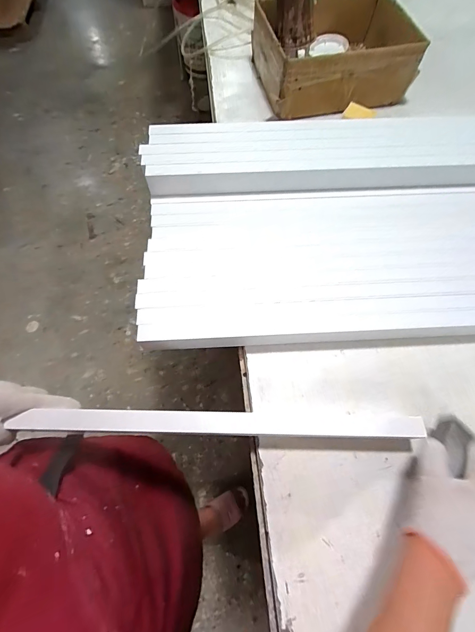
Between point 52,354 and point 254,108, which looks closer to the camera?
point 254,108

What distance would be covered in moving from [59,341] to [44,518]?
4.392 feet

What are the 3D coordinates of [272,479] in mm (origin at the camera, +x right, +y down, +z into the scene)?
(47, 216, 439)

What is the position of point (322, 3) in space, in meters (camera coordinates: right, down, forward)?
(0.201, -0.742, 0.719)

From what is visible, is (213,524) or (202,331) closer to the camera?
(202,331)

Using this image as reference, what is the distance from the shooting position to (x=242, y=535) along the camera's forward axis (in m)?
1.121

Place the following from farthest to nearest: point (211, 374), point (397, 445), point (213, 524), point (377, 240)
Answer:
point (211, 374)
point (213, 524)
point (377, 240)
point (397, 445)

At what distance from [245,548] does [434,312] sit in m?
1.031

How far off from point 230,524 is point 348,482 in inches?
33.93

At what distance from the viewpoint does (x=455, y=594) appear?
0.944 feet

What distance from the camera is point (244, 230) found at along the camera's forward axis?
1.747ft

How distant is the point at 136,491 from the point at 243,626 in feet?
2.811

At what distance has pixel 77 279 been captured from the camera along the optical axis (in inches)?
60.13

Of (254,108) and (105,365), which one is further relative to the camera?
(105,365)

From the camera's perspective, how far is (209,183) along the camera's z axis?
0.548m

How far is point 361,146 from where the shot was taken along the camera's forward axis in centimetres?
55.2

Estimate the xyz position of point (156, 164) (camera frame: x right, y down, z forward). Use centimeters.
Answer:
(-13.9, -26.1, 53.3)

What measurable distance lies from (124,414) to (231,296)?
22.0 cm

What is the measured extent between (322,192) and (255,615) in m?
1.258

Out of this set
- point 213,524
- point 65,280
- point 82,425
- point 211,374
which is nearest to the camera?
point 82,425

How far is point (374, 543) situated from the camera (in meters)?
0.417

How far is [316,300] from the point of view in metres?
0.491

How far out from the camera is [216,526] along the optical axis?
1.131m
